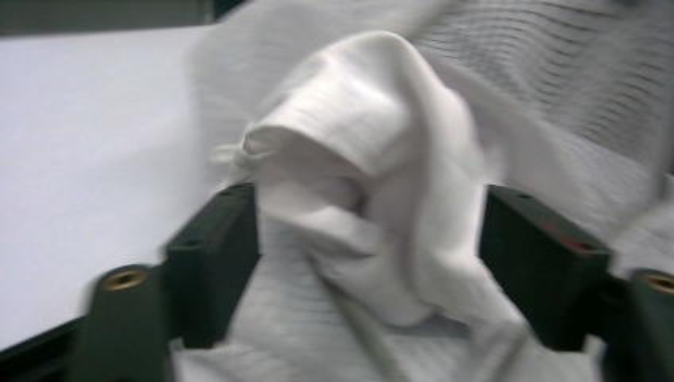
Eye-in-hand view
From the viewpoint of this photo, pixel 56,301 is 14 cm away.
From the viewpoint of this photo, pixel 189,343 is 7 cm away.
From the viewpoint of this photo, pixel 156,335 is 5 cm away.
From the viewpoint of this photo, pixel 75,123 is 23 cm away.
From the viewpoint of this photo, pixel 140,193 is 19 cm away.
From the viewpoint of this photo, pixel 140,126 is 24 cm away.
